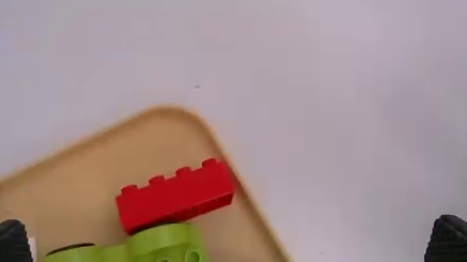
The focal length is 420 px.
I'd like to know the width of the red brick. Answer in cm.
2.6 cm
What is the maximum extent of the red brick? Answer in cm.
6.6 cm
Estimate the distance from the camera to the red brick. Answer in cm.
23.2 cm
